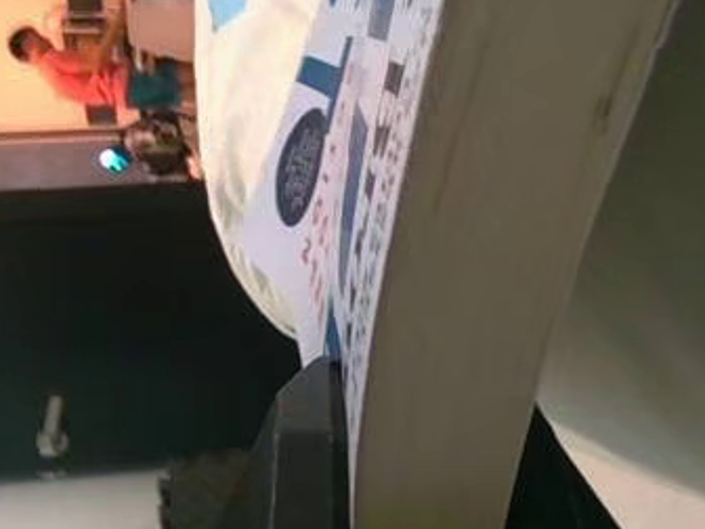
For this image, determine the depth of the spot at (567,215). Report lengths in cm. Approximately 6.2 cm.
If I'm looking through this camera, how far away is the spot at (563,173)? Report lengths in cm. Approximately 6.1 cm.
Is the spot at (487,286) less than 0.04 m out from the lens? no
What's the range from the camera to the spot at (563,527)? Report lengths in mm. Somewhere near 72 mm.
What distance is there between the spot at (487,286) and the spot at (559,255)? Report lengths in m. Straight line: 0.006 m.
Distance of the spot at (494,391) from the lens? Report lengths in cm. 6.4 cm from the camera.
